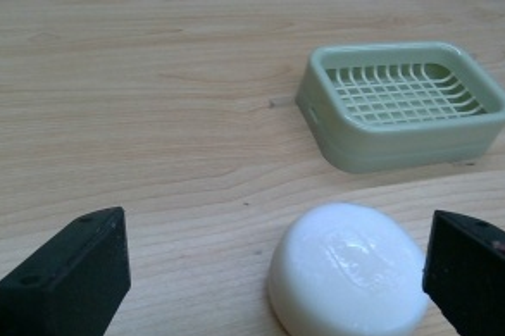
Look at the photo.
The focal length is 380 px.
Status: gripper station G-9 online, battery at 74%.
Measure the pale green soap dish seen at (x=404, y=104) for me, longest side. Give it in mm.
131
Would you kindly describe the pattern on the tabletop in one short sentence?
The tabletop has a light wood-grain pattern.
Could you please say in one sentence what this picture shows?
The picture shows a smooth, rounded white object and a pale green dish with a grid inside on a light wooden surface, with dark gripper fingers at the lower edges.
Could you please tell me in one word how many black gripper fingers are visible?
Two
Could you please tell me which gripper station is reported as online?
The station reported as online is G-9.
